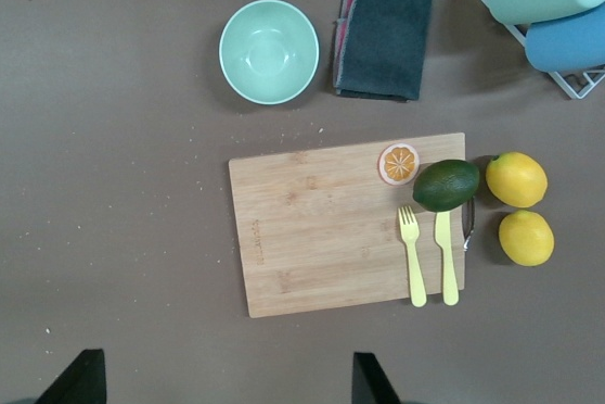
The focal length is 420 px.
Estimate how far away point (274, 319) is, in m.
0.646
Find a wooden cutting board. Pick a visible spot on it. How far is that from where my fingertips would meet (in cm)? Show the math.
Where the fingertips would meet: at (232, 362), depth ≈ 16.4 cm
Wooden cutting board: at (321, 244), depth ≈ 60.4 cm
Forward = object depth - fingertip depth = 60.4 - 16.4 = 44.0 cm
Right of the fingertips ≈ 9.8 cm
Down from the fingertips ≈ -0.9 cm
Distance = √(forward² + right² + down²) = √(44.0² + 9.8² + (-0.9)²) = 45.1 cm
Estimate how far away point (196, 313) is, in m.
0.638
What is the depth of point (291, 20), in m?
0.508
